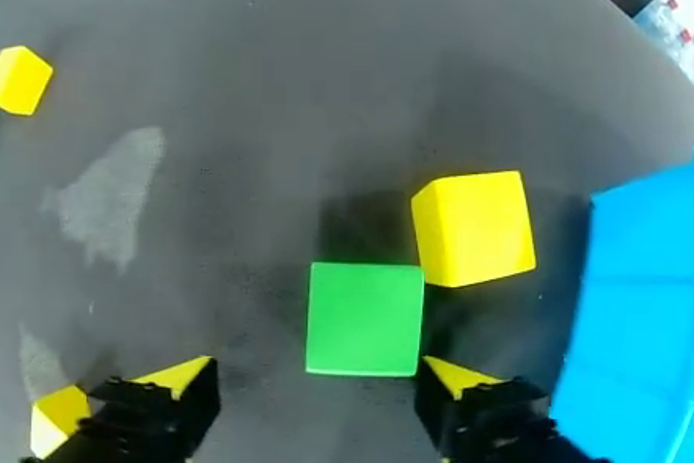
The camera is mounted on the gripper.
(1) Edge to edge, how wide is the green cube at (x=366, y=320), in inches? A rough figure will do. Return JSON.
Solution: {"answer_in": 1}
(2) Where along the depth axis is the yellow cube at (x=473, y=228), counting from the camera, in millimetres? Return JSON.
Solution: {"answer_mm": 82}
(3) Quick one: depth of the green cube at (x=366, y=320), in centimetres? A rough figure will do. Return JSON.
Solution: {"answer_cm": 8}
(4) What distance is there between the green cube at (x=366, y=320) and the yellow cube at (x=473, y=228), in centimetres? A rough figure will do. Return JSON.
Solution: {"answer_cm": 4}
